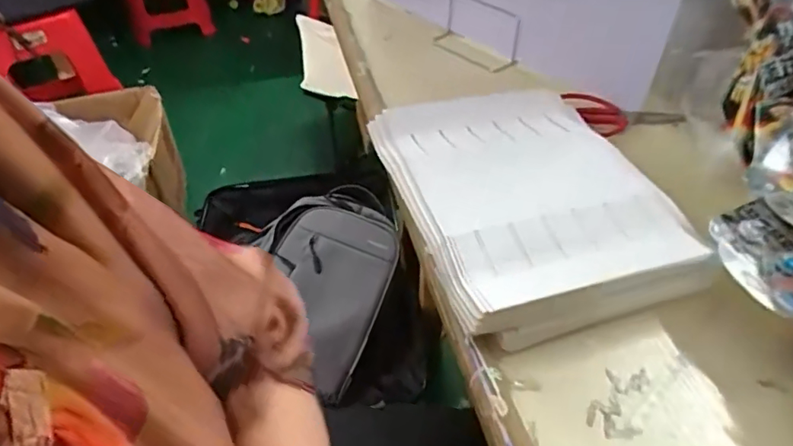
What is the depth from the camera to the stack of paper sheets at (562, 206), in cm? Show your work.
Edges: (491, 93), (596, 322)
True span across the view ≈ 27.2 cm
Apparent span = √((596 − 491)² + (322 − 93)²) = 252 px
Focal length ≈ 530 px
Distance from the camera = focal length × true span ÷ apparent span = 530 × 27.2 ÷ 252 = 57.2 cm
